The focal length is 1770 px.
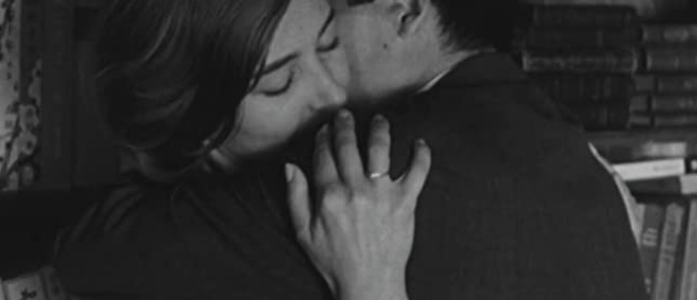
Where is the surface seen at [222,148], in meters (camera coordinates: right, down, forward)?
(-0.12, 0.00, 1.63)

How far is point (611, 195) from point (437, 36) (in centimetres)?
22

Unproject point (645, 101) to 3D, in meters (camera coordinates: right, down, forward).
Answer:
(0.38, -0.06, 2.24)

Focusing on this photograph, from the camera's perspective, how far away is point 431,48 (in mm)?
1655

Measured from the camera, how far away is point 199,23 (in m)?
1.50

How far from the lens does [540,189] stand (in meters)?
1.51

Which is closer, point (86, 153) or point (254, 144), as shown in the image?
point (254, 144)

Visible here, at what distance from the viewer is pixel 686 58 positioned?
2284 mm

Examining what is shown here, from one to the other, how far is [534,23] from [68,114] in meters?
0.59

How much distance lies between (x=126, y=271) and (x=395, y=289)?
23cm

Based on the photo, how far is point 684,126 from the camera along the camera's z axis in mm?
2270

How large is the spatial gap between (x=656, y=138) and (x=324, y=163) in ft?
2.70

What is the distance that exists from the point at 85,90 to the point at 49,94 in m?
0.04

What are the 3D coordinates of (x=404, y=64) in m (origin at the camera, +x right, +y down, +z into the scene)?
(0.05, -0.08, 1.65)

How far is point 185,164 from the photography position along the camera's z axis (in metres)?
1.64

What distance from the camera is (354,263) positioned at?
4.83 feet

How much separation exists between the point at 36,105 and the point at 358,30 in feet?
1.40

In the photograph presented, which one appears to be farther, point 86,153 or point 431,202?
point 86,153

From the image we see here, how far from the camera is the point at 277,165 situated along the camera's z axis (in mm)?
1529

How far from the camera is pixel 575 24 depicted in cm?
218

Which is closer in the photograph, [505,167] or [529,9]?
[505,167]
